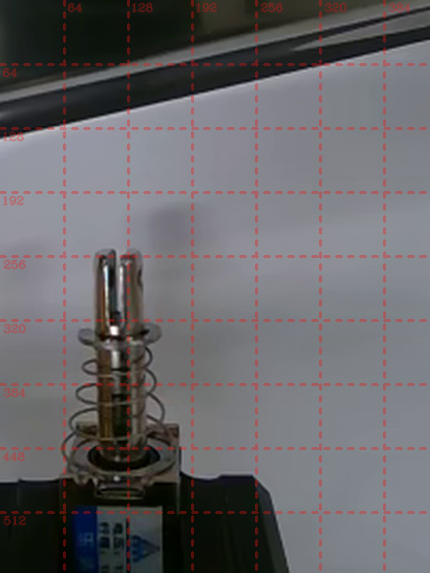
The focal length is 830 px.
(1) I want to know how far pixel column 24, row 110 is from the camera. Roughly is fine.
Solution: ~10 centimeters.
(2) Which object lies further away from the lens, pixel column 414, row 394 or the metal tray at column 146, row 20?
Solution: Pixel column 414, row 394.
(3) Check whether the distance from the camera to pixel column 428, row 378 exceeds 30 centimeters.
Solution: Nope.
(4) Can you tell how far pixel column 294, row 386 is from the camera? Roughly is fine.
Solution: ~13 centimeters.
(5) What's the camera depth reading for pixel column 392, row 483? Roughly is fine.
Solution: ~14 centimeters.
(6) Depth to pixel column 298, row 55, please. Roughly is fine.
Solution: ~11 centimeters.
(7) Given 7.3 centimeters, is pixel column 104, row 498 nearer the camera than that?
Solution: Nope.
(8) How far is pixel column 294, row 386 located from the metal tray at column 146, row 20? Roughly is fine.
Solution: ~7 centimeters.
